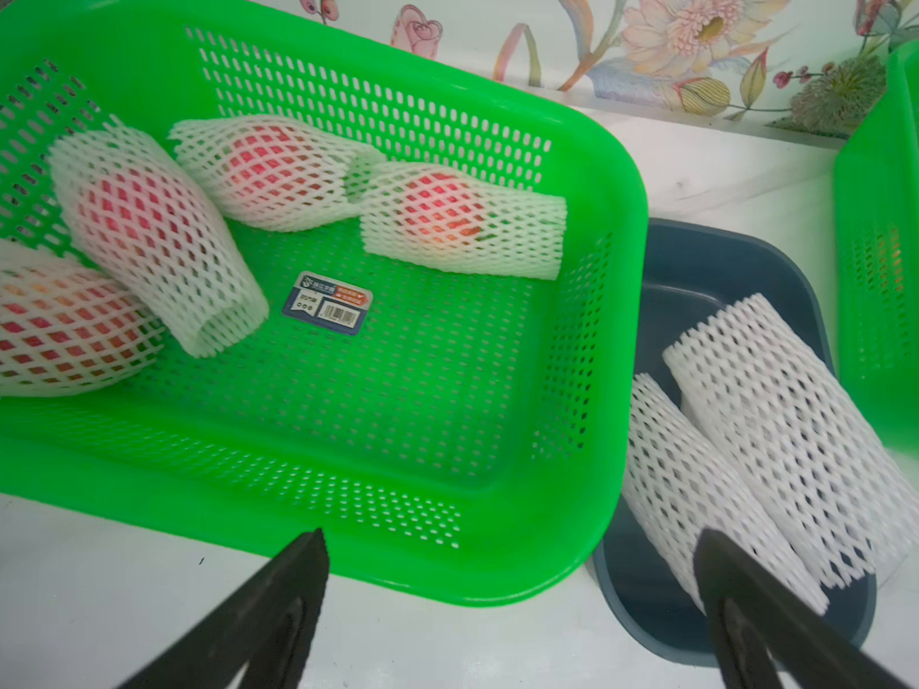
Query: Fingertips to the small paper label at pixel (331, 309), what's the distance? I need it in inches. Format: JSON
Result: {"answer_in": 9.0}
